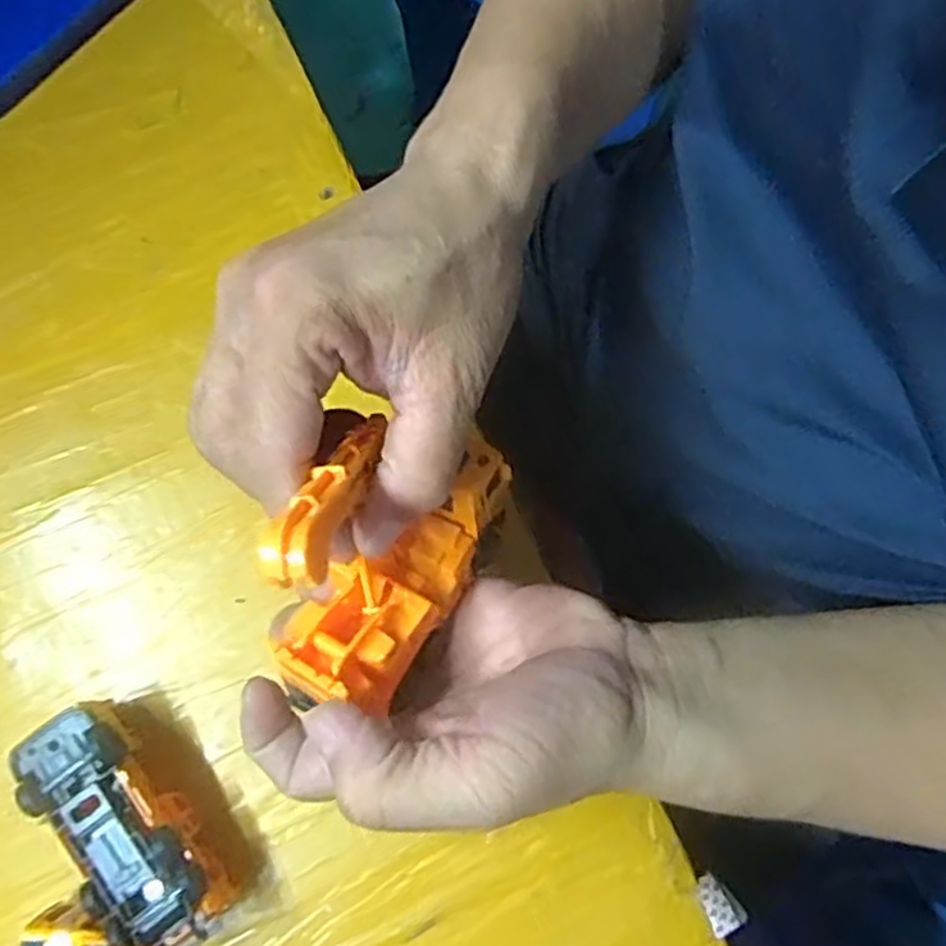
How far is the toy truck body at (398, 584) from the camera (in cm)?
26.5
